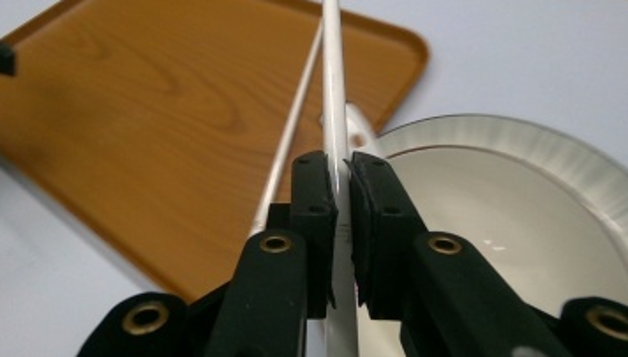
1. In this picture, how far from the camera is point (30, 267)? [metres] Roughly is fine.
0.24 m
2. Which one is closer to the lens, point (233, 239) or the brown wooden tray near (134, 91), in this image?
point (233, 239)
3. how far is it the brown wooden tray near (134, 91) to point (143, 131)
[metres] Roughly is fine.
0.05 m
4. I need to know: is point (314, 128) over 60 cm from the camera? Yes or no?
no
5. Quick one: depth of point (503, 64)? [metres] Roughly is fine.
0.30 m
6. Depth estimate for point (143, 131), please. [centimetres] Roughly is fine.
29 cm
